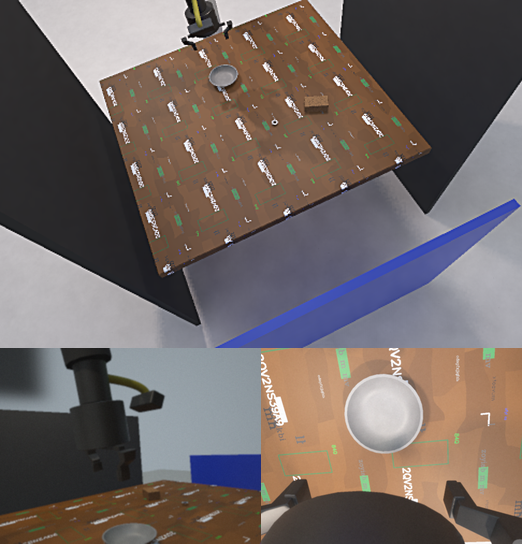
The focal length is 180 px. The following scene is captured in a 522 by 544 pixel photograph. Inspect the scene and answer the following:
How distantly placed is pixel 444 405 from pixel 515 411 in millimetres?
86

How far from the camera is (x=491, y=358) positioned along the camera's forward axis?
20.2 centimetres

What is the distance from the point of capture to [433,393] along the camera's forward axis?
21.7cm

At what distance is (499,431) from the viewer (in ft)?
0.742

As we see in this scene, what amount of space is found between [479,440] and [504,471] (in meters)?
0.059

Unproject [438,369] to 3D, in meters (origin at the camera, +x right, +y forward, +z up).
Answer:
(0.055, 0.209, 0.090)

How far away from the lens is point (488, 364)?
20.4 cm

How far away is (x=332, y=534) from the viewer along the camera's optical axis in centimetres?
4.2

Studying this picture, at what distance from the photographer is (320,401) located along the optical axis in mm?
231

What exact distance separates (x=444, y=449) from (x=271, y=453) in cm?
24.9

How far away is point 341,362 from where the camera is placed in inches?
8.43

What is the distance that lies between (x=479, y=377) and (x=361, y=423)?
15.2 centimetres

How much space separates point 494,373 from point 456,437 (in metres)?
0.085

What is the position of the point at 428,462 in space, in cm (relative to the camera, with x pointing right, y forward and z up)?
(5.2, 24.6, -2.2)

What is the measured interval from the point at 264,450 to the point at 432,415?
0.245 metres

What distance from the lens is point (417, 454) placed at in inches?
9.58

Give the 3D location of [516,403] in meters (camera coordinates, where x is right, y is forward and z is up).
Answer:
(0.151, 0.214, 0.051)

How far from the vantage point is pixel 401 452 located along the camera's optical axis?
24.4 cm
